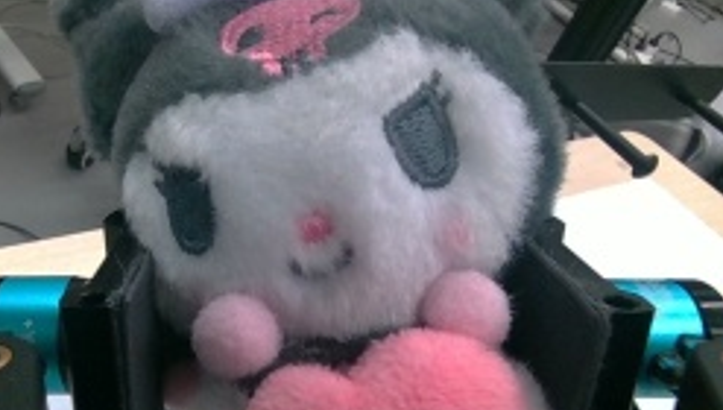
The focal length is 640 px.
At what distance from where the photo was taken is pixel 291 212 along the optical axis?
0.085 meters

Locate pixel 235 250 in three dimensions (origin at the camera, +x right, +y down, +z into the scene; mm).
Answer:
(-17, 6, 86)

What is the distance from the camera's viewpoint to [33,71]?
134.1cm

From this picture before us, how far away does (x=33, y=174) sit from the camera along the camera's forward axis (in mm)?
1216

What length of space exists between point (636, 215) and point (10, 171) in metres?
1.130

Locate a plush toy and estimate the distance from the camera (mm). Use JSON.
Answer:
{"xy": [314, 229], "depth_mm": 85}

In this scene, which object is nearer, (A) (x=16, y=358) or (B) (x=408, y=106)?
(A) (x=16, y=358)

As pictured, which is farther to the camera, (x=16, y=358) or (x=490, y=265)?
(x=490, y=265)

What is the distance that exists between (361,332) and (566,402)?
1.11 inches

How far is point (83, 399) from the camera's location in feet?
0.253

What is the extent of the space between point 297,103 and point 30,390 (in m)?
0.048

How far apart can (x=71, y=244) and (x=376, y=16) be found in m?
0.319

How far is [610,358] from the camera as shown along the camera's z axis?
0.082 metres

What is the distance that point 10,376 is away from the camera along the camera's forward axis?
0.064 m

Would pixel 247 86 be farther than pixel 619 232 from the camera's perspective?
No

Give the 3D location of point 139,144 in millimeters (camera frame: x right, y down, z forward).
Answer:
(-32, -9, 89)

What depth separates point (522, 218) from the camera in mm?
95

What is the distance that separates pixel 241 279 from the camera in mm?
86
